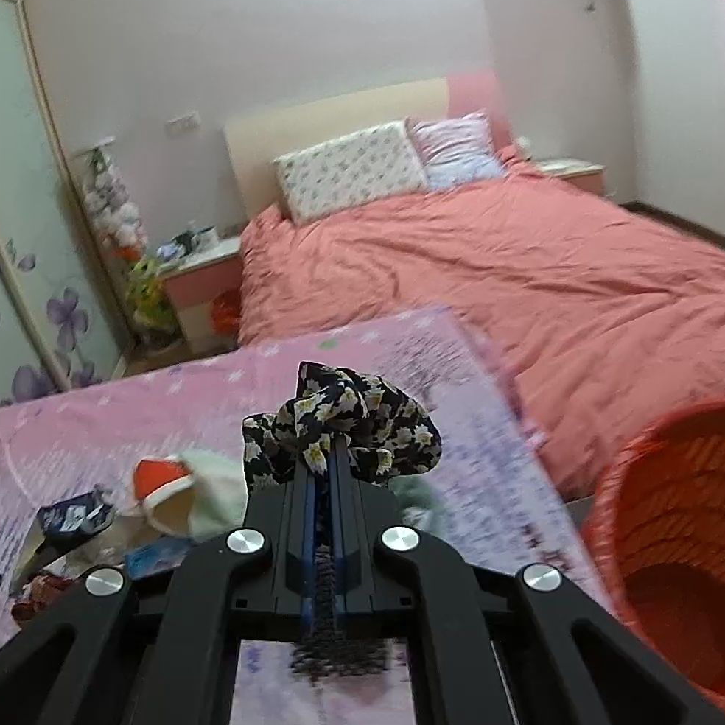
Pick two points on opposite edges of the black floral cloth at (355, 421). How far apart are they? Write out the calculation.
Physical size ≈ 5.9 cm
Edge pixels: (242, 430), (429, 416)
Size in the image = √((429 - 242)² + (430 - 416)²) = 188 px
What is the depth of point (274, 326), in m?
1.19
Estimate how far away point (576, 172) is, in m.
1.94
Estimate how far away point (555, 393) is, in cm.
68.0
